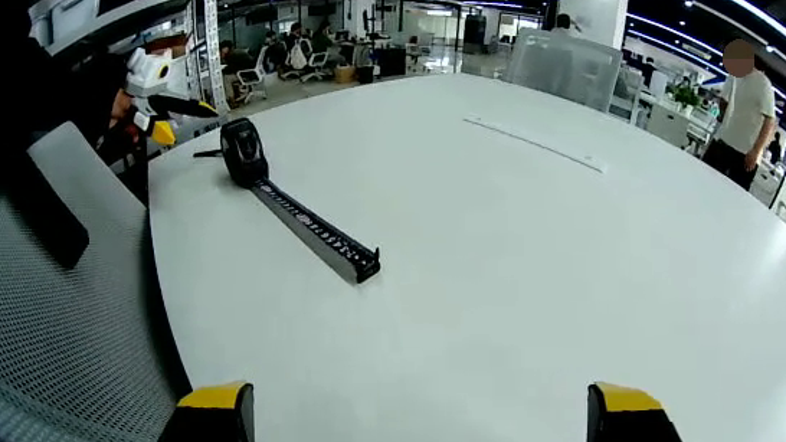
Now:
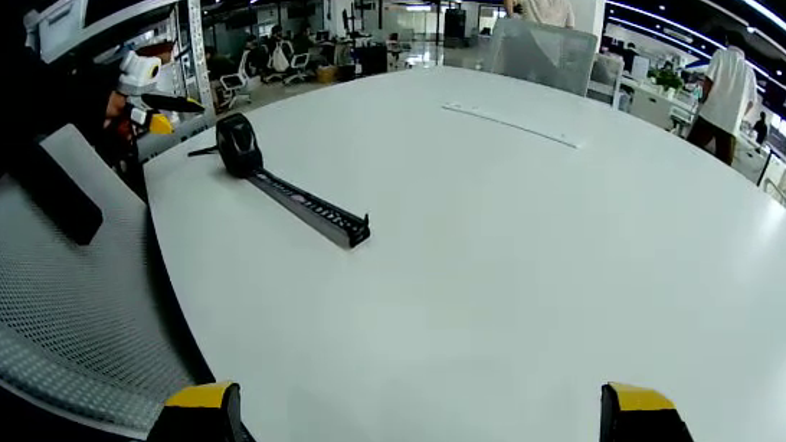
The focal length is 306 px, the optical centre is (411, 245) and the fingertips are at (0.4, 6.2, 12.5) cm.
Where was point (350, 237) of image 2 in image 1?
[358, 271]
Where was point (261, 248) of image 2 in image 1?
[260, 274]
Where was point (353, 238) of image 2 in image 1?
[361, 272]
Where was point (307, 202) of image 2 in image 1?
[313, 224]
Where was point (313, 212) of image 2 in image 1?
[318, 237]
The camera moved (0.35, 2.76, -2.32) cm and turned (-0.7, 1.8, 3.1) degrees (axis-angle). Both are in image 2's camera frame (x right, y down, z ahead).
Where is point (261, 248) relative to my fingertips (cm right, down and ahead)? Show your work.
Same point in image 1: (260, 274)
Lens distortion: too large to triangulate
Depth ~ 27.0 cm
Right of the camera ~ -14.5 cm
Down from the camera ~ 0.3 cm
From the fingertips = (right, down, depth) - fingertips = (-14.5, 0.3, 27.0) - (0.4, 6.2, 12.5) = (-14.9, -5.9, 14.5) cm
Would the fingertips close on that exact spot? no
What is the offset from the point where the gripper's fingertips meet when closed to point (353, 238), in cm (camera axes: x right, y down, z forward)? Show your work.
Same point in image 1: (361, 272)
Lens distortion: small
With the camera's turn undone = (361, 272) rotated by (0.7, -1.8, -3.1) degrees = (353, 271)
Shift in y = 271 - 238 = 33 px
Pixels from centre = 271 - 245 = 26 px
Depth = (focal length * move down - pixels from centre * move ahead) / shift = (306 * 2.76 - 26 * (-2.32)) / 33 = (844.56 - (-60.32)) / 33 = 904.88 / 33 = 27.4 cm
Right of the camera = (x - centre x) * depth / focal length = (353 - 411) * 27.4 / 306 = -5.2 cm
Down from the camera = (y - centre y) * depth / focal length = (238 - 245) * 27.4 / 306 = -0.6 cm
From the fingertips = (right, down, depth) - fingertips = (-5.2, -0.6, 27.4) - (0.4, 6.2, 12.5) = (-5.6, -6.8, 14.9) cm
Would the fingertips close on that exact spot? no
